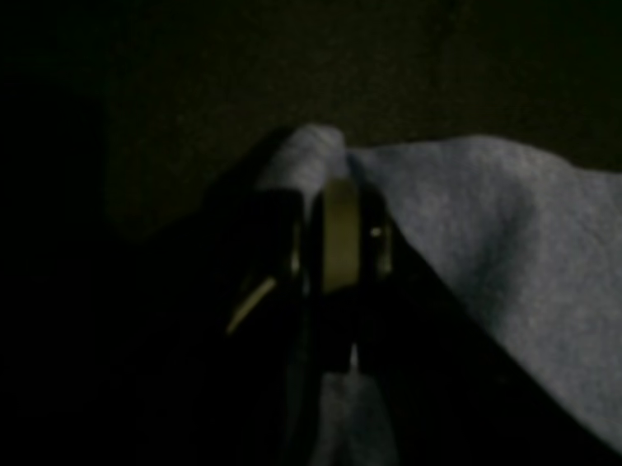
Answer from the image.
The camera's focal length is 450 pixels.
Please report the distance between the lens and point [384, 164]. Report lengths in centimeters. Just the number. 12.8
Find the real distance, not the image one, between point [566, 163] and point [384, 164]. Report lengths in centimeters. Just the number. 6.2
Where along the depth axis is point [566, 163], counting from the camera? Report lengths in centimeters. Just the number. 14.0
